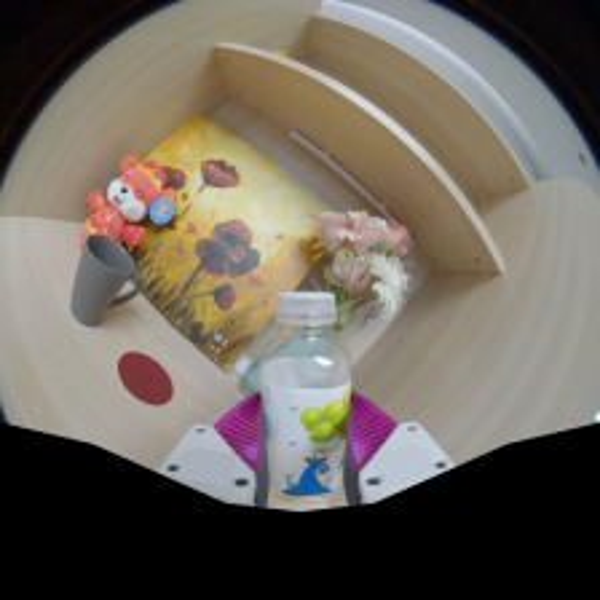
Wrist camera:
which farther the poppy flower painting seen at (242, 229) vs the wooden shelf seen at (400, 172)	the poppy flower painting
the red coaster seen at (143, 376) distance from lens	250 millimeters
